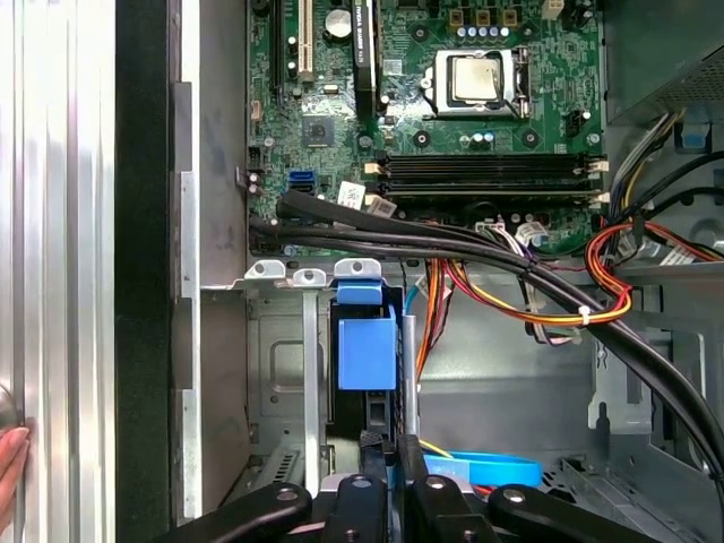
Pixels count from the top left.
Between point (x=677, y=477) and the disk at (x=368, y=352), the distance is 0.20 m.
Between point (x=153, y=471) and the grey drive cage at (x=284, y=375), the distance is 0.17 m.
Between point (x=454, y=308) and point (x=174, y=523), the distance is 0.22 m.
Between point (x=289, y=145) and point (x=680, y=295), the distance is 0.25 m.
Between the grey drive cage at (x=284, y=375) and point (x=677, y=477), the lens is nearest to point (x=677, y=477).
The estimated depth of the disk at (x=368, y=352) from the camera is 0.16 m.
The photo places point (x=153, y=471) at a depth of 0.15 m.
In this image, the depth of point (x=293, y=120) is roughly 0.31 m.
